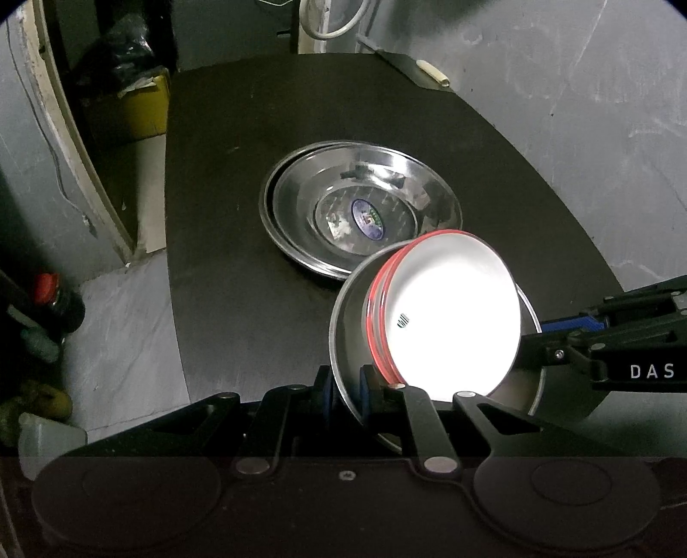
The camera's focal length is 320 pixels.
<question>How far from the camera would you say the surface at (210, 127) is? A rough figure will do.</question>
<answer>around 33 cm</answer>
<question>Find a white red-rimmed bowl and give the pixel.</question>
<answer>(451, 318)</answer>
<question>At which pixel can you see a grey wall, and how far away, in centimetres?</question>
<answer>(580, 107), 28 cm</answer>
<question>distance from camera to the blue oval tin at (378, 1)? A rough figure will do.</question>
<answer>blue oval tin not found</answer>
